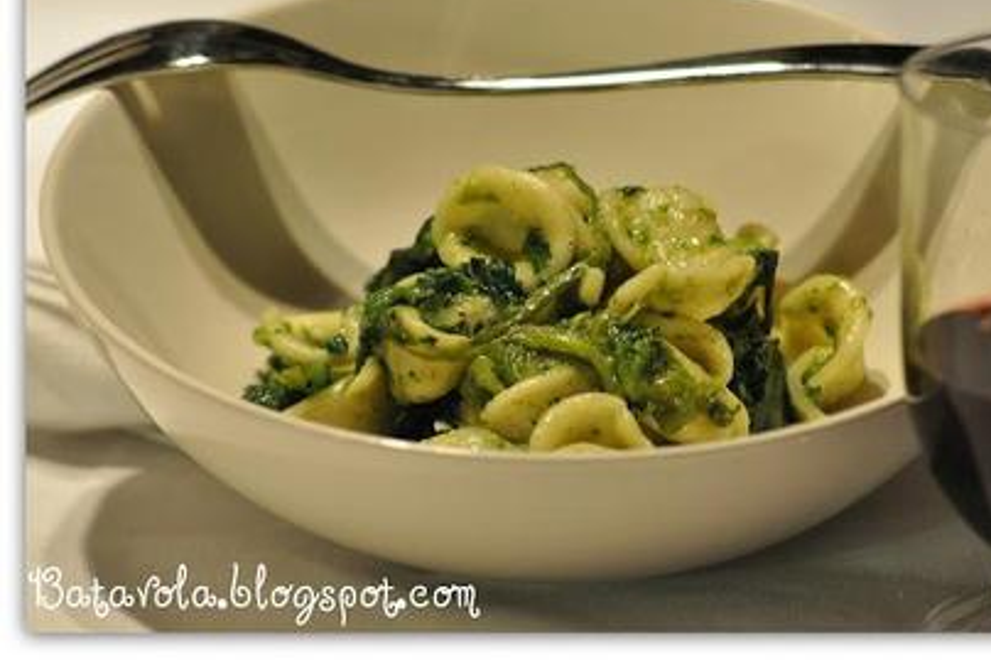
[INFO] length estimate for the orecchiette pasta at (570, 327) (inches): 4.5
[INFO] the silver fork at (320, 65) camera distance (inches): 25.1
